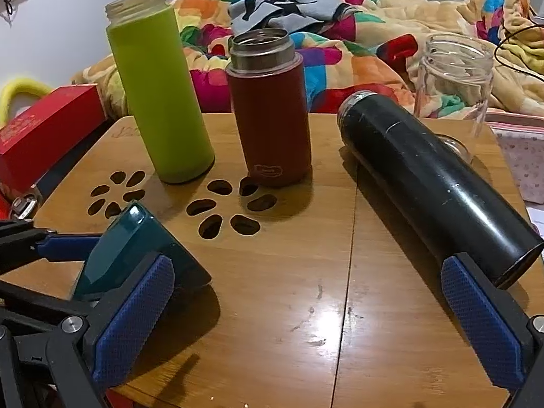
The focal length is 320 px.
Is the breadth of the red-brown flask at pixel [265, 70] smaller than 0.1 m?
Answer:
Yes.
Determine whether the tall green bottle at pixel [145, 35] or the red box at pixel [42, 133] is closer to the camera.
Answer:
The tall green bottle is nearer.
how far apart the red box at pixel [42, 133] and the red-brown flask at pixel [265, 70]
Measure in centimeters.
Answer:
53.0 cm or so.
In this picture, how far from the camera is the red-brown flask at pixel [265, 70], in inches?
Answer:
8.6 in, roughly.
